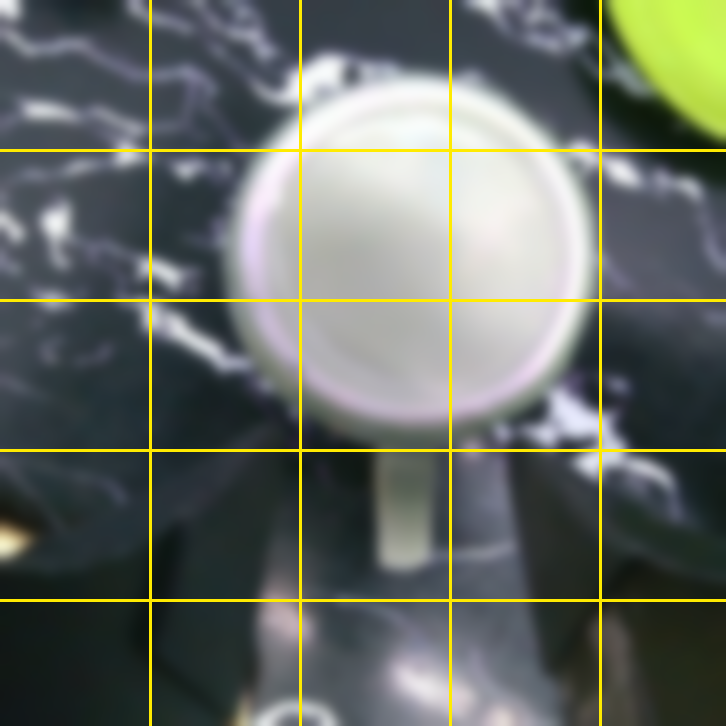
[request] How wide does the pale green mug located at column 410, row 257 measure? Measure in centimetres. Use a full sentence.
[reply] Measured across, the pale green mug located at column 410, row 257 comes to 7.7 centimeters.
